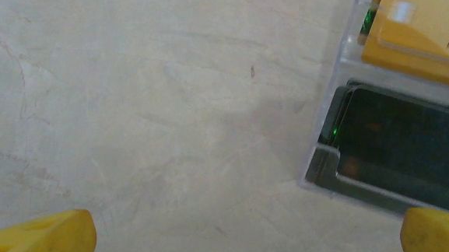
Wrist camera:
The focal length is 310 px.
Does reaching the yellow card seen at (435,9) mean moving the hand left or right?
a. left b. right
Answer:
b
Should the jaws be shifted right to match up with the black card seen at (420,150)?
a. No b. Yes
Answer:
b
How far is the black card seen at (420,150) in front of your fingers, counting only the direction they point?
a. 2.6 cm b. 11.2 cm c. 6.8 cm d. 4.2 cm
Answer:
d
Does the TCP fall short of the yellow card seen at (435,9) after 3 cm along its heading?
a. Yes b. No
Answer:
a
